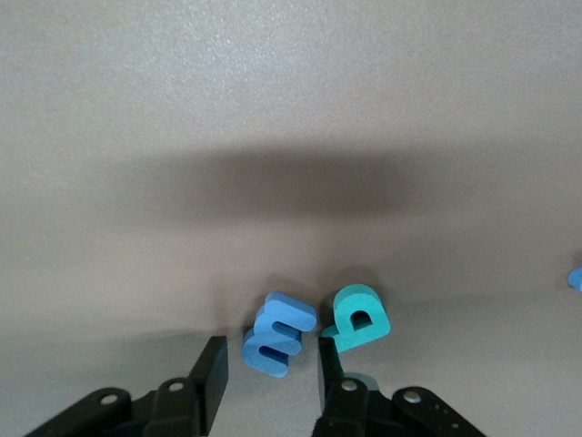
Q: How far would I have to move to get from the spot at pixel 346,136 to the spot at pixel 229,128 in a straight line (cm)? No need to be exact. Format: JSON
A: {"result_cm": 4}
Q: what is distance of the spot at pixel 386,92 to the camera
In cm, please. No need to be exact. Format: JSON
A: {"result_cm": 13}
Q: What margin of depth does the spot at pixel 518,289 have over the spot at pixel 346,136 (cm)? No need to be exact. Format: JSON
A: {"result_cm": 2}
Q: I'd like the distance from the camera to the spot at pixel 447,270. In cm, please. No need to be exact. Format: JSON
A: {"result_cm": 15}
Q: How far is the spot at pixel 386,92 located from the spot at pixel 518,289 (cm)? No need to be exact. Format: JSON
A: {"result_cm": 11}
